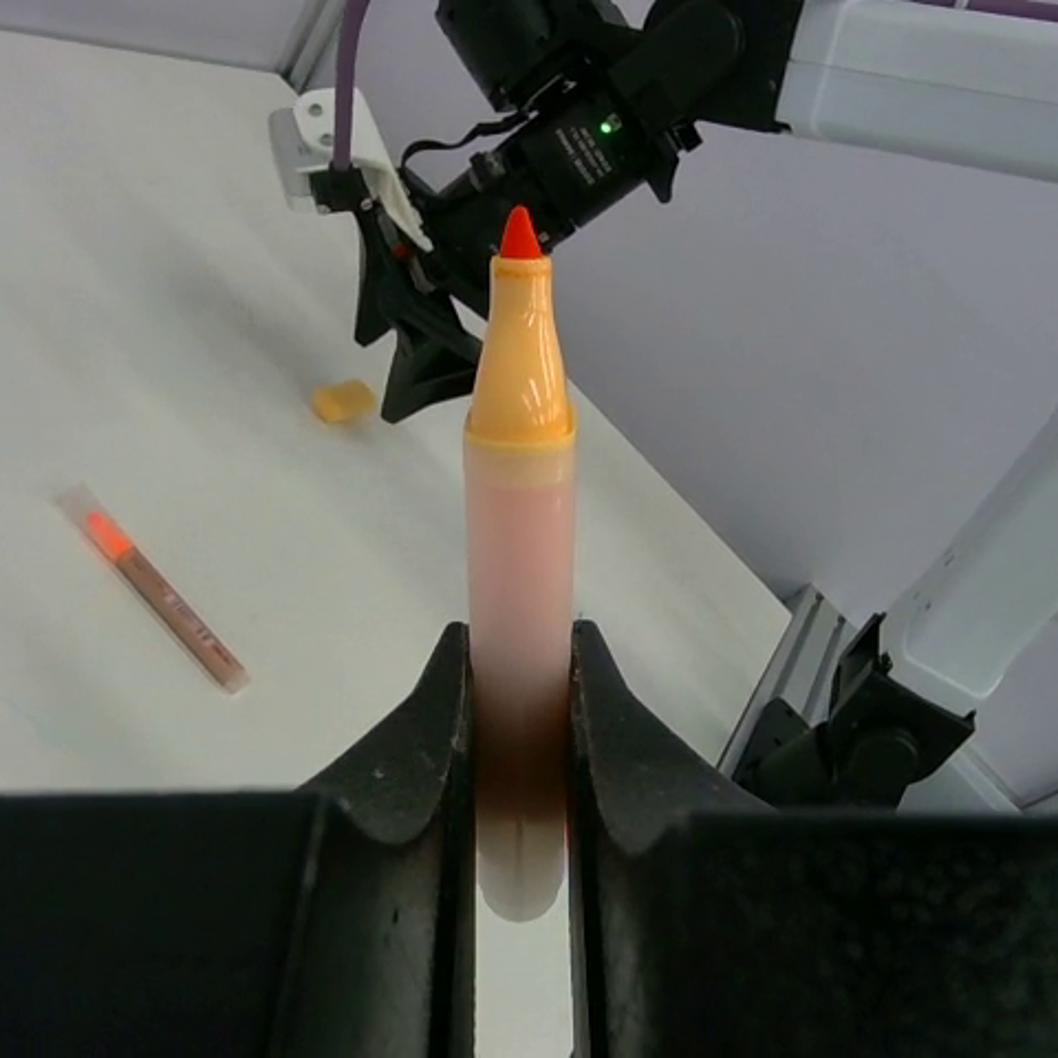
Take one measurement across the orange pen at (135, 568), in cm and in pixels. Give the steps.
True size ≈ 12.2 cm
Endpoints: (69, 493), (240, 686)
Size in the image = √((240 − 69)² + (686 − 493)²) = 258 px
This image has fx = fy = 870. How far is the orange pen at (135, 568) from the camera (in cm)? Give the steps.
Distance from the camera = focal length × true size / size in the image = 870 × 12.2 / 258 = 41.1 cm
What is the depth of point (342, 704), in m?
0.42
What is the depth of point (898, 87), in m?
0.35
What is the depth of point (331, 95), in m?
0.37
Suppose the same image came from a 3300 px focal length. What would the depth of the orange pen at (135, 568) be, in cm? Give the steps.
Distance from the camera = focal length × true size / size in the image = 3300 × 12.2 / 258 = 156.0 cm
